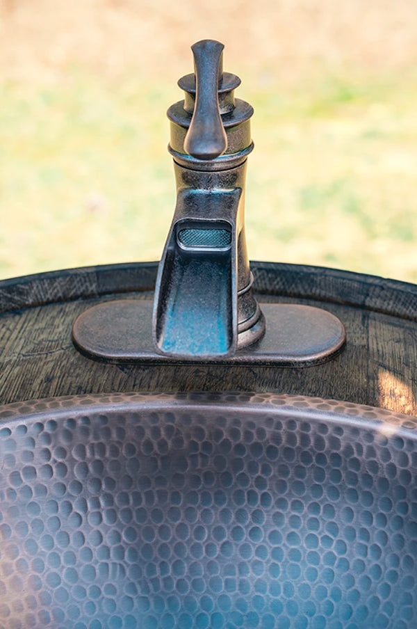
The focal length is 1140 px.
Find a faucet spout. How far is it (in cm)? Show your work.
Position in the image: (199, 277)
Endpoints: (192, 355), (207, 191)
Span in the image = √((207 − 192)² + (355 − 191)²) = 165 px
Real span ≈ 9.2 cm
Depth = focal length × real span / span in the image = 1140 × 9.2 / 165 = 63.6 cm
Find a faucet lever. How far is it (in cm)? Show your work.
Position in the image: (206, 104)
Endpoints: (205, 158), (208, 40)
Span in the image = √((208 − 205)² + (158 − 40)²) = 118 px
Real span ≈ 6.0 cm
Depth = focal length × real span / span in the image = 1140 × 6.0 / 118 = 58.0 cm
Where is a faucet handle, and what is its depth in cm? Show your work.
Position in the image: (210, 115)
Endpoints: (208, 40), (210, 169)
Span in the image = √((210 − 208)² + (169 − 40)²) = 129 px
Real span ≈ 6.9 cm
Depth = focal length × real span / span in the image = 1140 × 6.9 / 129 = 61.0 cm
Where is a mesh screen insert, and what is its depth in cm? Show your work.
Position in the image: (205, 238)
Endpoints: (178, 237), (231, 239)
Span in the image = √((231 − 178)² + (239 − 237)²) = 53 px
Real span ≈ 3.0 cm
Depth = focal length × real span / span in the image = 1140 × 3.0 / 53 = 64.5 cm
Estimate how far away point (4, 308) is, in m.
0.760
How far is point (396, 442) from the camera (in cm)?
62.2
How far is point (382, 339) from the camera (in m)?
0.717
